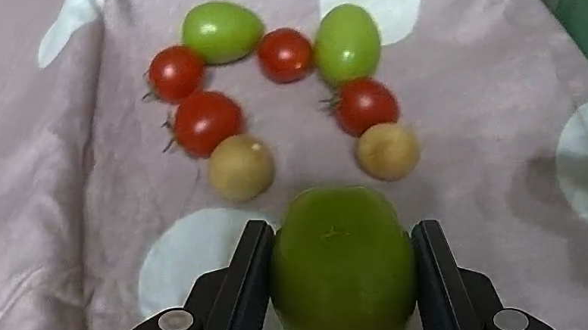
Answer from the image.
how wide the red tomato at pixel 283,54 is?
0.028 m.
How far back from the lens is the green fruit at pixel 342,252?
0.098 m.
